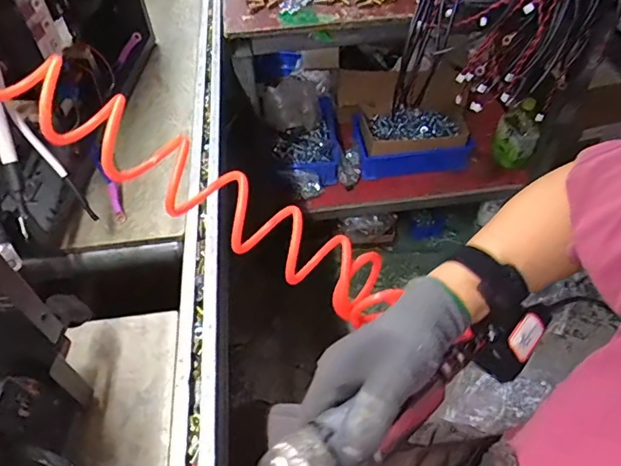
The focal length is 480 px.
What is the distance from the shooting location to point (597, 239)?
0.986 feet

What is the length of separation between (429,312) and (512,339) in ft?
0.254

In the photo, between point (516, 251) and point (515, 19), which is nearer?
point (516, 251)

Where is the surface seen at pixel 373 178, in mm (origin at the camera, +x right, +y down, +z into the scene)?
(164, -143, 1250)

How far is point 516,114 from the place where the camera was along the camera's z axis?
1.200 m

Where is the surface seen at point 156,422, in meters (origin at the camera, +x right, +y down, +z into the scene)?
(-0.142, 0.176, 0.442)

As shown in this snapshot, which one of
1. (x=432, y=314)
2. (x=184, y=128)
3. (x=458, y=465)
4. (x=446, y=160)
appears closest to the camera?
(x=432, y=314)

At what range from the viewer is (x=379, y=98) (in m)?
1.262

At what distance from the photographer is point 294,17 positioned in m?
0.865

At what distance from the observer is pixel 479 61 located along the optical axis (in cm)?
86.2

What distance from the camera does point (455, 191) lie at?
48.13 inches

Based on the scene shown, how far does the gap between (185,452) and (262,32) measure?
27.52 inches

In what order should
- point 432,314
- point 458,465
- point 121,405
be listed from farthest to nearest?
point 121,405, point 458,465, point 432,314

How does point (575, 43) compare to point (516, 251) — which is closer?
point (516, 251)

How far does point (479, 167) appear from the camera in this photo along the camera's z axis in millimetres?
1254

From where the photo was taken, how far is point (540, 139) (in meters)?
1.137

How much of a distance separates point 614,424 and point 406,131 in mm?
1068

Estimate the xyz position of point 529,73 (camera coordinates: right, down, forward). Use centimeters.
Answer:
(40.8, -29.7, 88.9)

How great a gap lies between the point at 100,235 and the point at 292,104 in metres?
0.772

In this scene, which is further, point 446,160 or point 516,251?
point 446,160

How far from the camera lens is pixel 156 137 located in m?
0.714

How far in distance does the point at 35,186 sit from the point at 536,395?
103.2 cm

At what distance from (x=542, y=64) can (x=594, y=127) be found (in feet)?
2.449
